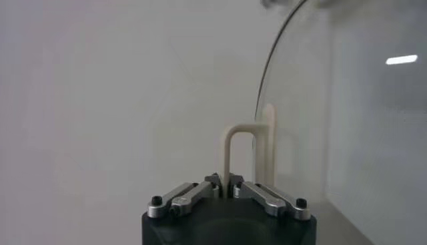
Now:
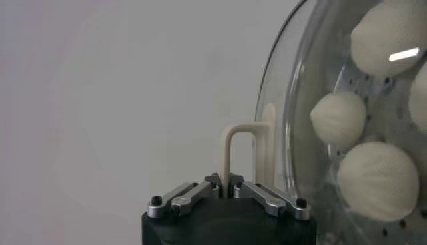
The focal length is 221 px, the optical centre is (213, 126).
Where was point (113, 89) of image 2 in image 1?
out of view
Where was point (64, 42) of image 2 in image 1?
out of view
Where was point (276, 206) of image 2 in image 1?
on the gripper
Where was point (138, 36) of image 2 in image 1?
out of view
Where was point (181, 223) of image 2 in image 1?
on the gripper
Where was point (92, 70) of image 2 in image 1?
out of view
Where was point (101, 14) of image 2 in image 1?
out of view
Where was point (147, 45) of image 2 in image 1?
out of view
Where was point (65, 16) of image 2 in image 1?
out of view
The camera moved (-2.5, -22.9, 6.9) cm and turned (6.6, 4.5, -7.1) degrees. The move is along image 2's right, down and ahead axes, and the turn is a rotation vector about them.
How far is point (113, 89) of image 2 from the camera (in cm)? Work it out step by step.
In image 1: out of view, so can't triangulate
Depth ≈ 52.9 cm
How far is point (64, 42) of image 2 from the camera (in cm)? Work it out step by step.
In image 1: out of view, so can't triangulate
Depth ≈ 52.8 cm
